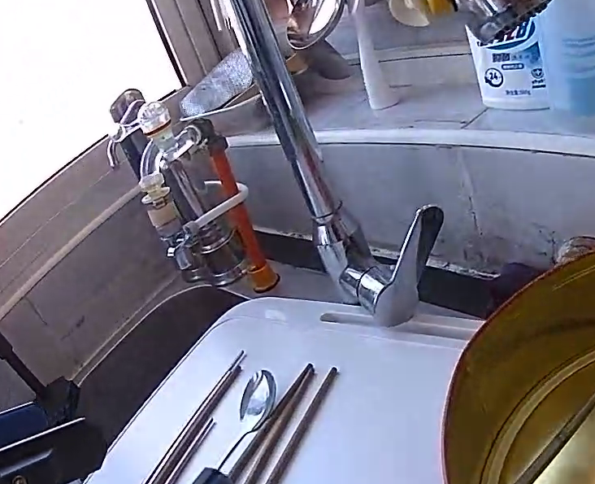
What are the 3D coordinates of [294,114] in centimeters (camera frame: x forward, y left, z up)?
(38.5, 0.6, 10.0)

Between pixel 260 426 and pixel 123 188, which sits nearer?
pixel 260 426

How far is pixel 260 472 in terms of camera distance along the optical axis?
0.328 m

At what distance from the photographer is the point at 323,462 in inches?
12.28

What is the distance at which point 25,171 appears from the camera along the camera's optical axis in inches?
26.73

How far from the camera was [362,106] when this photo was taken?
1.941ft

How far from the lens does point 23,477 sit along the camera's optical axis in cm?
13.0

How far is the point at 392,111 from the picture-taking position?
1.748 ft

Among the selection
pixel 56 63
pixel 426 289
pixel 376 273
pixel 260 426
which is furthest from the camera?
pixel 56 63

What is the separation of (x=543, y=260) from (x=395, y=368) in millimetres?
184

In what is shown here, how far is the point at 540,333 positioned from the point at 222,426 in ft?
0.851

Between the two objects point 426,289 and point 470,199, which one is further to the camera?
point 426,289

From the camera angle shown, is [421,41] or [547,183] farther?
[421,41]

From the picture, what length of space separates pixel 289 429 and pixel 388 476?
0.094m

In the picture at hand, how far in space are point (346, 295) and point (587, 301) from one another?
0.753 feet

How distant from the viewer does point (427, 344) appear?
0.365 meters

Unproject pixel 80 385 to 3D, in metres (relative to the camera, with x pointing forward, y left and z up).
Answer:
(0.647, 0.321, -0.183)

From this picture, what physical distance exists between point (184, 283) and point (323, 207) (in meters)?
0.387

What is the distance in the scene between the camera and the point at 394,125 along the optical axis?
49.1 cm

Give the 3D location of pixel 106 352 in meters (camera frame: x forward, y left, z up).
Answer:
(0.686, 0.288, -0.146)

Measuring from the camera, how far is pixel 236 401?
40.6 cm

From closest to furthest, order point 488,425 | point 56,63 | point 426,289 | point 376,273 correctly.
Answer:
point 488,425 < point 376,273 < point 426,289 < point 56,63

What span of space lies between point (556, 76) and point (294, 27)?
0.337m
